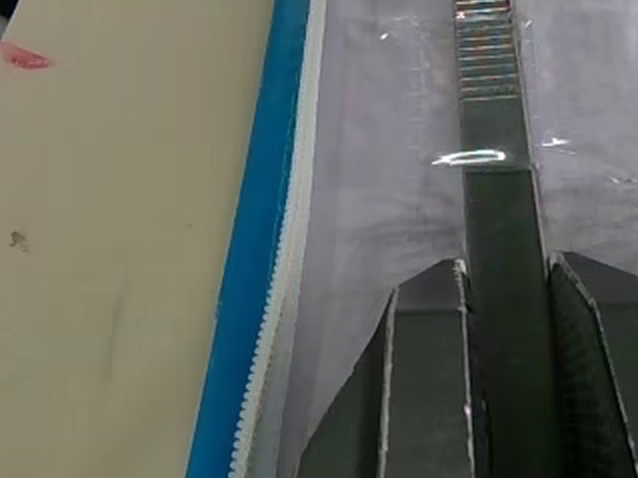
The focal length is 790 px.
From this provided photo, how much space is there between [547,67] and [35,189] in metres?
0.075

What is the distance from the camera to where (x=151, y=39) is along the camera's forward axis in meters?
0.128

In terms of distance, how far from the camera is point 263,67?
12.3 cm

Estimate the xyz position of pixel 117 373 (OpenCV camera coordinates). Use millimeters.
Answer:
(-24, 16, 100)

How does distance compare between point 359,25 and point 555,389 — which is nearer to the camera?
point 555,389

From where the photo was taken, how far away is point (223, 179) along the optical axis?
0.370 feet

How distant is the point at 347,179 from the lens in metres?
0.104

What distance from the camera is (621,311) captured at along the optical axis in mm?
77

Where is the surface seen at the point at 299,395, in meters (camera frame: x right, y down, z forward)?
(-0.002, 0.017, 0.089)

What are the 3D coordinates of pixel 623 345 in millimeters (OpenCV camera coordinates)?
(29, 10, 71)

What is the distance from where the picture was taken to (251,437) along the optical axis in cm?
8.6

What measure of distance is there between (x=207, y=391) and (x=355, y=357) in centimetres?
1.8

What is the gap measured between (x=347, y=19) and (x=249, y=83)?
0.018 m

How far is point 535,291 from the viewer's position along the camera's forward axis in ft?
0.317

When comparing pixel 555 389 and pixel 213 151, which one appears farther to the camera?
pixel 213 151

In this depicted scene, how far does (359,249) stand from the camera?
98mm

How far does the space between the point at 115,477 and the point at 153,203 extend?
37 millimetres

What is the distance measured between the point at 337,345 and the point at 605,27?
0.212 feet

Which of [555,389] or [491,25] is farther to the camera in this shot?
[491,25]

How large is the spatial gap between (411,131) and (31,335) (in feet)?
0.183

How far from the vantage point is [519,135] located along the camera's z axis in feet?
0.346
